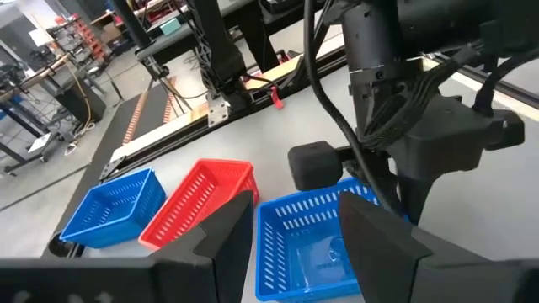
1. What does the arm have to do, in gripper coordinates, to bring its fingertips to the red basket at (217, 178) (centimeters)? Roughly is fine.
left by 10; down by 13; forward by 31
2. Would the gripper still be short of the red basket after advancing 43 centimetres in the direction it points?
nope
